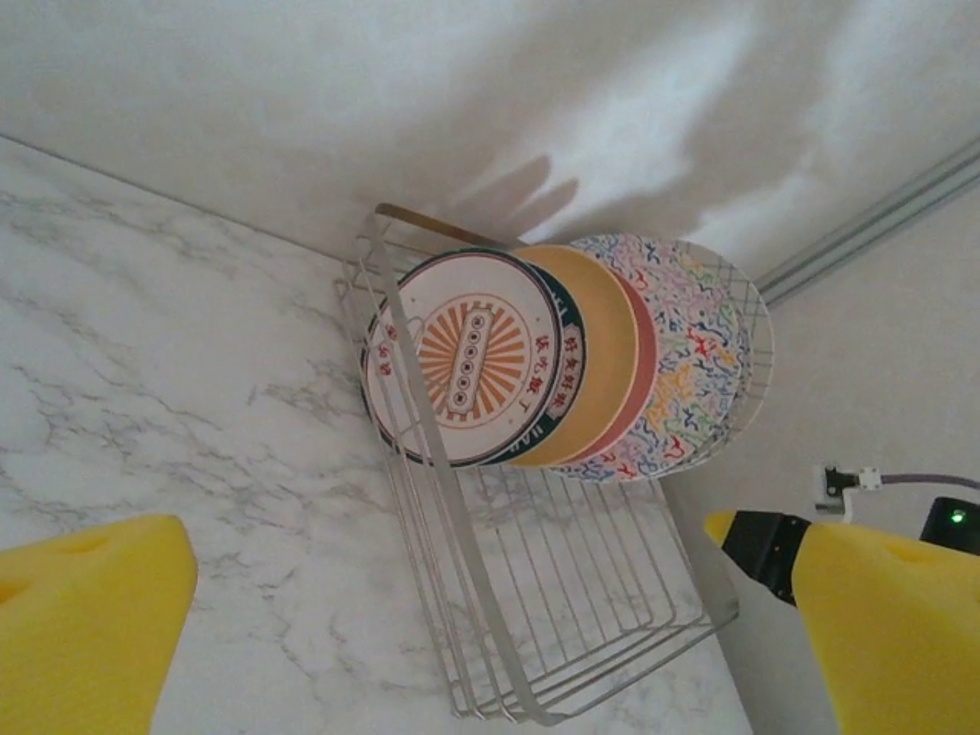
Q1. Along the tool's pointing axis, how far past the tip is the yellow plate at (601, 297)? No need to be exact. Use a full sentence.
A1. Projected onto the approach axis, the distance from the fingertips to the yellow plate at (601, 297) comes to 40 centimeters.

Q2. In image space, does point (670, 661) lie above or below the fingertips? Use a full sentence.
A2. Point (670, 661) appears below the fingertips in the image.

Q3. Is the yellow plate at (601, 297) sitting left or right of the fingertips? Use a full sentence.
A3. Compared with the jaws, the yellow plate at (601, 297) is off to the right.

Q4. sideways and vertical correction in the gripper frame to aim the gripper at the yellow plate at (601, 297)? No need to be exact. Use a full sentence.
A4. To center the yellow plate at (601, 297) on the tool axis, the gripper moves 9 centimeters to the right and 13 centimeters down.

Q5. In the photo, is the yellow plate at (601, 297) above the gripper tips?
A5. Yes.

